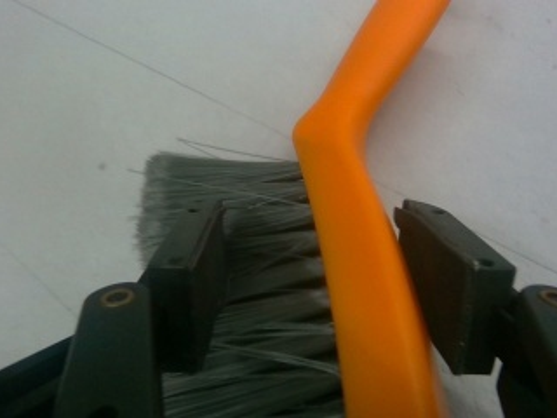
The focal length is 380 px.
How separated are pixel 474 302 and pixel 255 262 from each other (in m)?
0.056

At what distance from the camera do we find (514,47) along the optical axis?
5.64 inches

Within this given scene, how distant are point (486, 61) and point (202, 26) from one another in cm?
12.1

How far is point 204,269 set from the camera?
78mm

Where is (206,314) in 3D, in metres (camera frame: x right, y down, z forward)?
(-0.015, 0.022, 0.078)

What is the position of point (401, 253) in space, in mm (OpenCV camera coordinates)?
(29, 10, 89)

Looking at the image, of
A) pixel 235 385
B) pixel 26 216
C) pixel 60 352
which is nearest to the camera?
pixel 60 352

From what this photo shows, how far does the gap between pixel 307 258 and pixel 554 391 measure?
6.0 cm

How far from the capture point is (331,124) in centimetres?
10.7

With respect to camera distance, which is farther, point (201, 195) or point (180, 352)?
point (201, 195)

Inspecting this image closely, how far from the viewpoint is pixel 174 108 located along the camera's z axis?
155mm

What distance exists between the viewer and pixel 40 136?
15.9 cm

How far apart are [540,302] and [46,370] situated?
8.1 cm

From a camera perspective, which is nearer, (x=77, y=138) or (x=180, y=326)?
(x=180, y=326)

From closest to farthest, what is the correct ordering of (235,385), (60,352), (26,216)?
(60,352) → (235,385) → (26,216)

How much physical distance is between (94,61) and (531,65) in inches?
7.19

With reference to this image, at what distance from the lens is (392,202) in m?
0.125

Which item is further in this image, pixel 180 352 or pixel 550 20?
pixel 550 20

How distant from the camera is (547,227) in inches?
4.51

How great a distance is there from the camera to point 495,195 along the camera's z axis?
0.396 ft

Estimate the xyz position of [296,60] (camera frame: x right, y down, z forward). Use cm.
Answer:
(0.8, -6.2, 15.6)

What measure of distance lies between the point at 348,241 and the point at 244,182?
0.046m

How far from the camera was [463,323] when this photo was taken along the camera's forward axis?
0.069m
